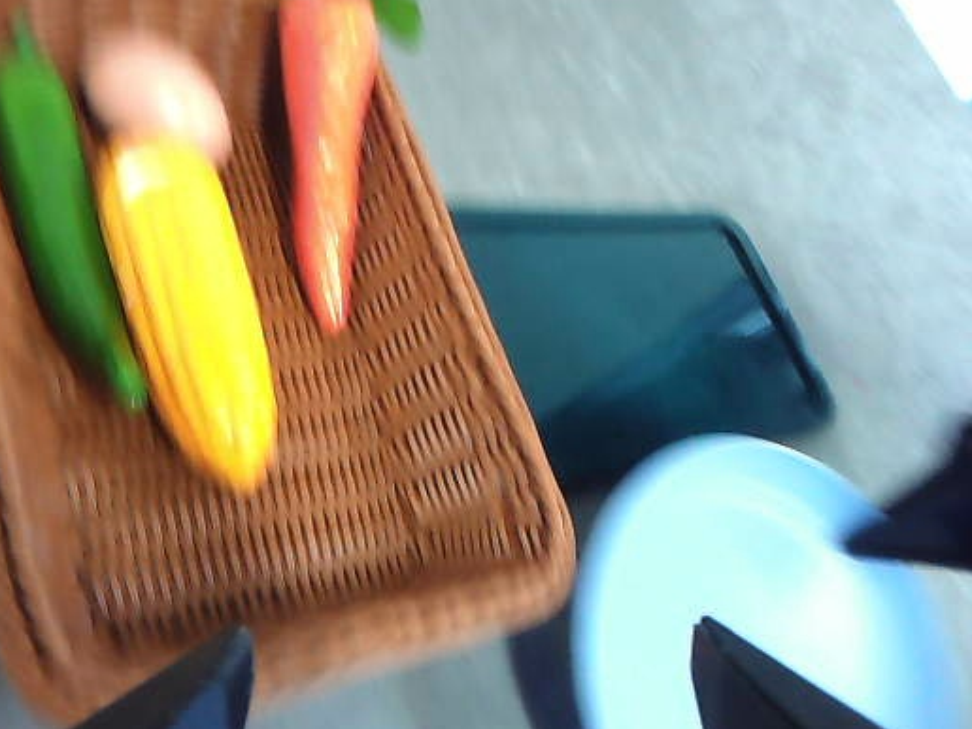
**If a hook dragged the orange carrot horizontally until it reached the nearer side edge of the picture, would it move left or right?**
left

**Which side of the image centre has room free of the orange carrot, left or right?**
right

